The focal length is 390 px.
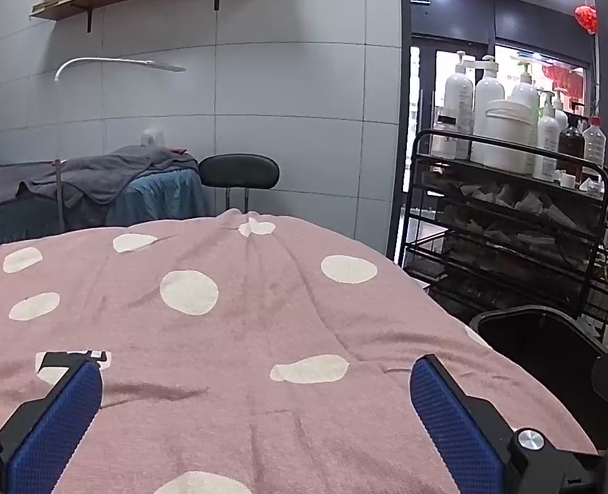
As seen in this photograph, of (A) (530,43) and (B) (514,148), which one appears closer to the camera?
(B) (514,148)

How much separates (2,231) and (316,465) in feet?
4.189

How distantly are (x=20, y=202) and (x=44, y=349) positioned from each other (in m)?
0.901

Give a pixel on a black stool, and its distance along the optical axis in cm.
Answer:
[240, 173], 141.7 cm

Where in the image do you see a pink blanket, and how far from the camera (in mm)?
(230, 395), 261 mm

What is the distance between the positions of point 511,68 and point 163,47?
159.44 inches

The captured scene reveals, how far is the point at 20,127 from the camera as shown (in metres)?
1.668

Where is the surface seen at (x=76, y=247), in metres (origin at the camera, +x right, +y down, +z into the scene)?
(-0.350, 0.001, 0.521)

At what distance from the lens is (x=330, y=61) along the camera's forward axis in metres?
1.337

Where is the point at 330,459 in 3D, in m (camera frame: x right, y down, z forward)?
(0.018, 0.118, 0.192)

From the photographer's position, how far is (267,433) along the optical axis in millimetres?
217

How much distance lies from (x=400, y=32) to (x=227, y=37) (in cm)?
68.0

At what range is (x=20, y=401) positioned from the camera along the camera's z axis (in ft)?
0.705

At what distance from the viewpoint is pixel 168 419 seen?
0.225 meters

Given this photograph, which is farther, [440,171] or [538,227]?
[440,171]

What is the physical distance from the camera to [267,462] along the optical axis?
19.1cm

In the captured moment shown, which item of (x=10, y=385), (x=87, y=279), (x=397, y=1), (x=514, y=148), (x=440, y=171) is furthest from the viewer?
(x=397, y=1)

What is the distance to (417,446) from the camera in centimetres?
19.9

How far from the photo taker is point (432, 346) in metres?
0.315
